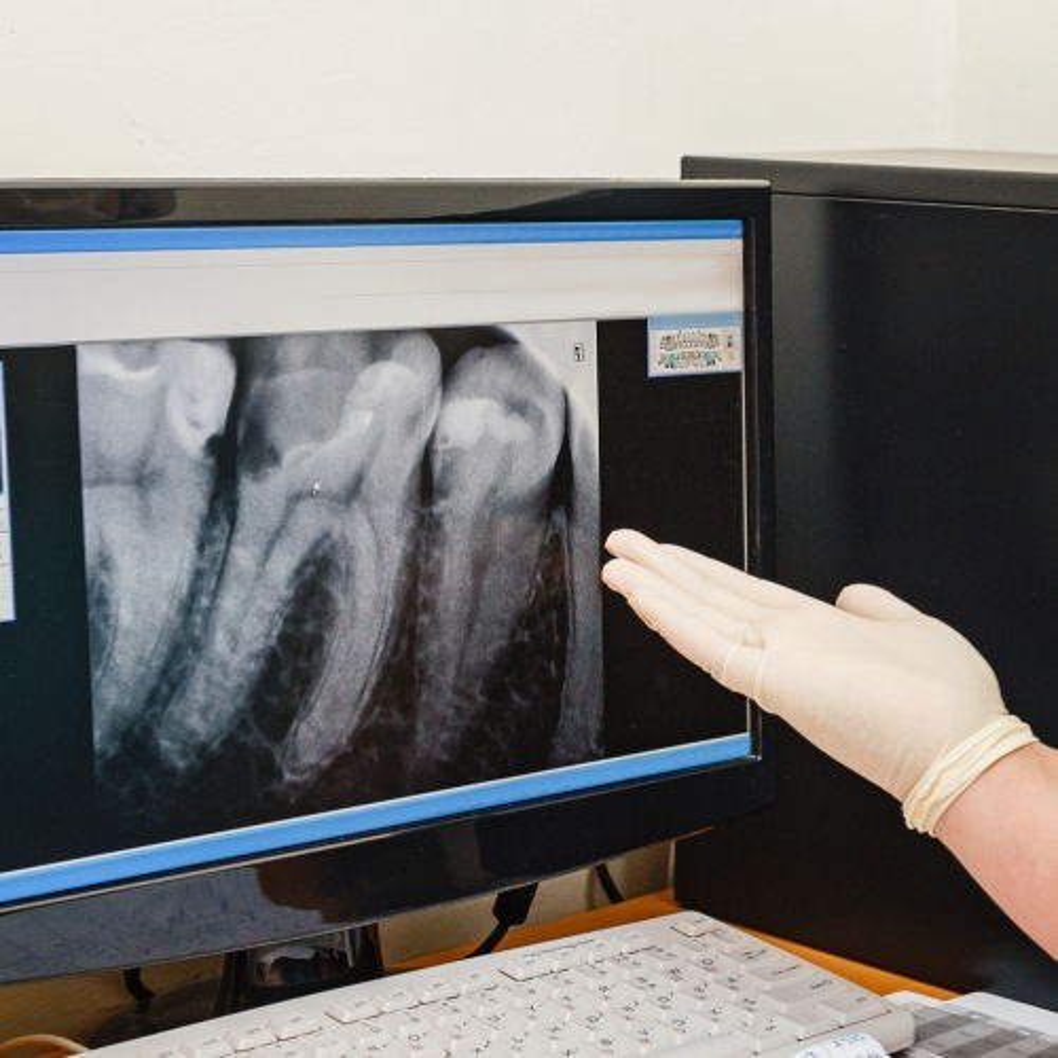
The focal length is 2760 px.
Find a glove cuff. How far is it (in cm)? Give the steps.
Position in the image: (961, 771)
Edges: (904, 819), (1023, 720)
Apparent span = √((1023 − 904)² + (819 − 720)²) = 155 px
True span ≈ 6.3 cm
Depth = focal length × true span / apparent span = 2760 × 6.3 / 155 = 112.2 cm
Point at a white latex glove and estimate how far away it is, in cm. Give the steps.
Position in the image: (832, 669)
Edges: (608, 546), (1001, 754)
Apparent span = √((1001 − 608)² + (754 − 546)²) = 445 px
True span ≈ 18.5 cm
Depth = focal length × true span / apparent span = 2760 × 18.5 / 445 = 114.7 cm
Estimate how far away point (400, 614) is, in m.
1.24
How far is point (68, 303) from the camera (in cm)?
114.0
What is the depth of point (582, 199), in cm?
125.9
